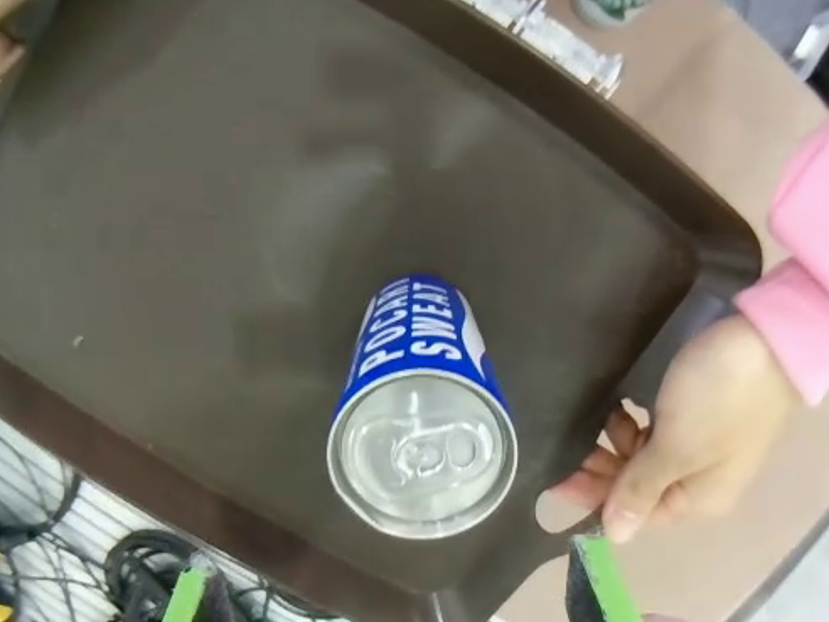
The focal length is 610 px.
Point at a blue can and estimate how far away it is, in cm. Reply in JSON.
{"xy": [422, 425], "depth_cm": 15.6}
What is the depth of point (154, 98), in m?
0.235
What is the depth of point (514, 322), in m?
0.289
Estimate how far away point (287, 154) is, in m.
0.252
